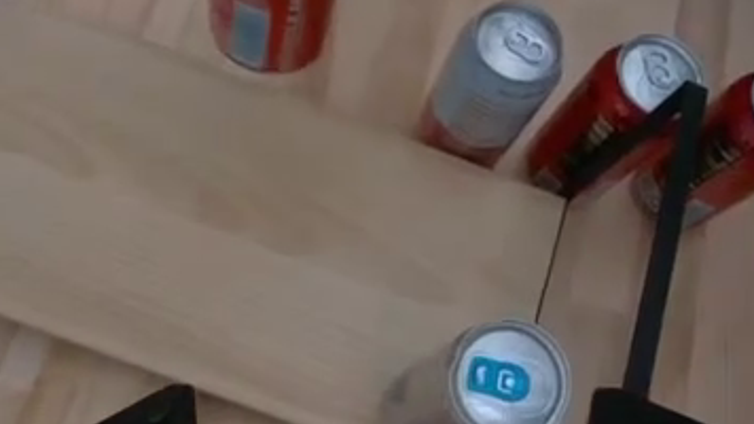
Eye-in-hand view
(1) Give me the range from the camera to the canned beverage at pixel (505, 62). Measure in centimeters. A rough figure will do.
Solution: 39 cm
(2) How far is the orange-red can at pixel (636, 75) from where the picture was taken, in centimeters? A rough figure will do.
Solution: 39 cm
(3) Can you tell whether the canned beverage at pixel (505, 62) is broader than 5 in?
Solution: No
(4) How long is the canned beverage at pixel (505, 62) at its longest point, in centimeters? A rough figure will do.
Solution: 10 cm
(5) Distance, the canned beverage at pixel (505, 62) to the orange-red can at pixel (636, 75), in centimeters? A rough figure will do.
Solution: 8 cm
